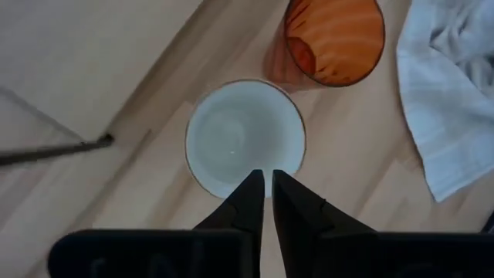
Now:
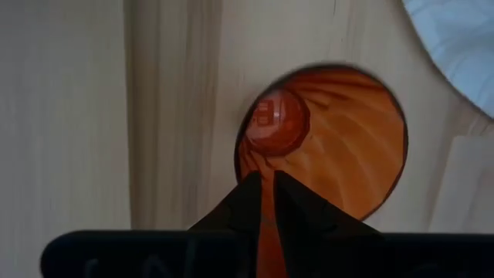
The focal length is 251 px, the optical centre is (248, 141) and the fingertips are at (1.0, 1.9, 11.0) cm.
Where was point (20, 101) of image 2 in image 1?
out of view
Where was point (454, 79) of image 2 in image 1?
[408, 116]
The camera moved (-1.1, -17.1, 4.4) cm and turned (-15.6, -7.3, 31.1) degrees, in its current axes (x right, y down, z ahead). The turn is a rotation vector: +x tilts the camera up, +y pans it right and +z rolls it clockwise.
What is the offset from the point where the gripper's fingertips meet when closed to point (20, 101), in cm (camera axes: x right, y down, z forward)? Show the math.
Same point in image 1: out of view, so can't triangulate
Depth by eye ~ 15.3 cm
Right of the camera ~ -14.1 cm
Down from the camera ~ -2.5 cm
From the fingertips = (right, down, depth) - fingertips = (-14.1, -2.5, 15.3) - (1.0, 1.9, 11.0) = (-15.1, -4.4, 4.3) cm
If I closed now, would that point be between the fingertips? no
